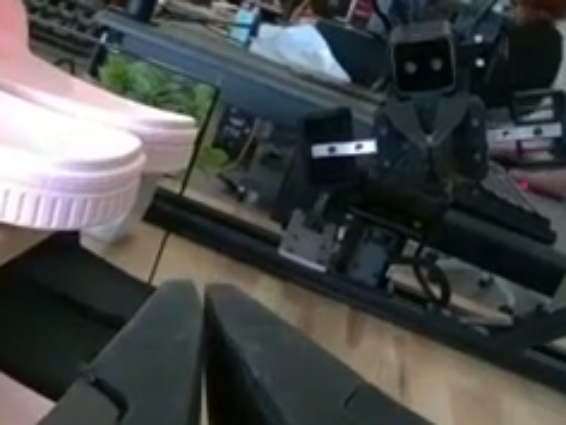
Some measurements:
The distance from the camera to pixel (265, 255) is 31.4 inches.
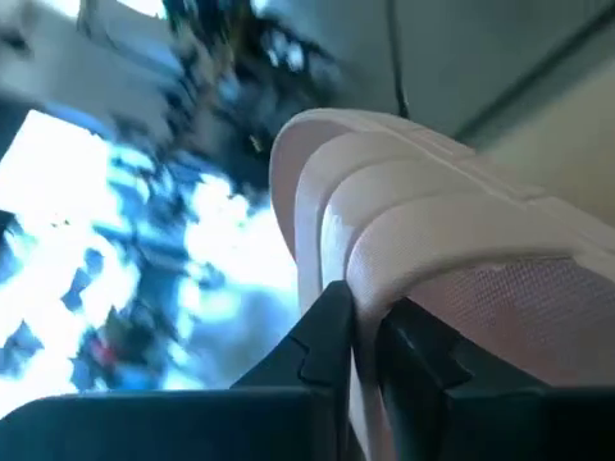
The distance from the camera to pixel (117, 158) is 139.0 inches.
